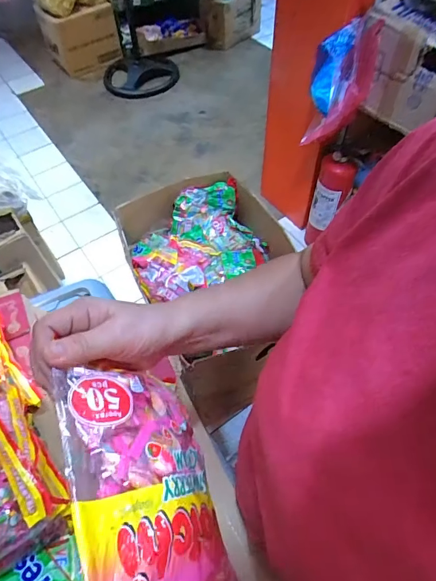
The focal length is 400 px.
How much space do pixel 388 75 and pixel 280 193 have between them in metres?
0.88

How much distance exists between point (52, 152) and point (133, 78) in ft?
2.35

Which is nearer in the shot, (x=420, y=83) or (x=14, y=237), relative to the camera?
(x=420, y=83)

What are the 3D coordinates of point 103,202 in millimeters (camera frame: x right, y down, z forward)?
(-545, -420, 1900)

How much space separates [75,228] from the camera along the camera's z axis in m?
1.86

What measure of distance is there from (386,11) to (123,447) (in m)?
1.26

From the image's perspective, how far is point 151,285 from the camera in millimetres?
858

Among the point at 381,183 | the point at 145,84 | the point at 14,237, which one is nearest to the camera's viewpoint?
the point at 381,183

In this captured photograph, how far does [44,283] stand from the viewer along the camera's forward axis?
129.0cm

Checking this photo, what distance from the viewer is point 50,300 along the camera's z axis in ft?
2.19

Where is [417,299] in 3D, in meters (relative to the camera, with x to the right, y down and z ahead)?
(0.119, 0.006, 0.238)

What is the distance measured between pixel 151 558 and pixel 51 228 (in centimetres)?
182.1

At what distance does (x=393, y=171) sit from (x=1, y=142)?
8.133 feet

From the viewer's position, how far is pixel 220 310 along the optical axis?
0.38 meters

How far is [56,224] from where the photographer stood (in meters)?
1.84

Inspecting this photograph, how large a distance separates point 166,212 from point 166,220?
0.02 metres

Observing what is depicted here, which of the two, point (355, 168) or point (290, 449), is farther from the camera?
point (355, 168)

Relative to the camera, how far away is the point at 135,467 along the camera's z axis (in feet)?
0.89

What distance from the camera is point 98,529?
23.5cm

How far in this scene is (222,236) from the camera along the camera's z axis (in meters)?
0.98

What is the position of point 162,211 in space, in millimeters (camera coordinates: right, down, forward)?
(-139, -198, 1000)

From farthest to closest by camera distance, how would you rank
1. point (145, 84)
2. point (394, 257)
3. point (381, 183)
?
point (145, 84)
point (381, 183)
point (394, 257)
